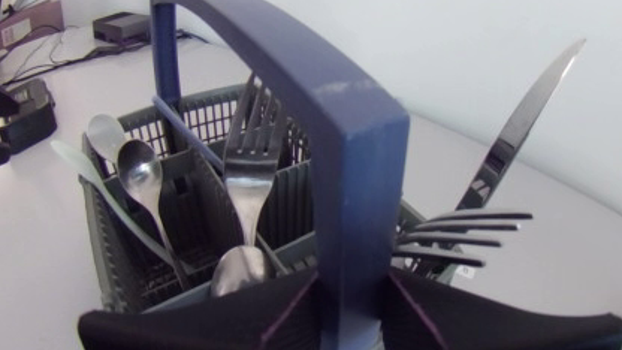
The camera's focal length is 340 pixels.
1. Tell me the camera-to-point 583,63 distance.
The camera is 13.4 inches from point 583,63.
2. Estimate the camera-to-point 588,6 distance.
Somewhere near 11.8 inches.
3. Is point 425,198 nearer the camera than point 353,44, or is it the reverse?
Point 425,198 is closer to the camera.
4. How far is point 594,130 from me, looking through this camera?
Its depth is about 14.5 inches.
